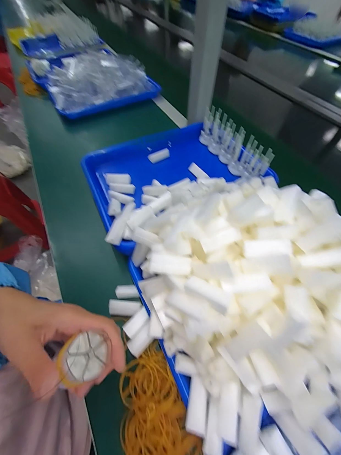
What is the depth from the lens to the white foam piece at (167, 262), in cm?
21.0
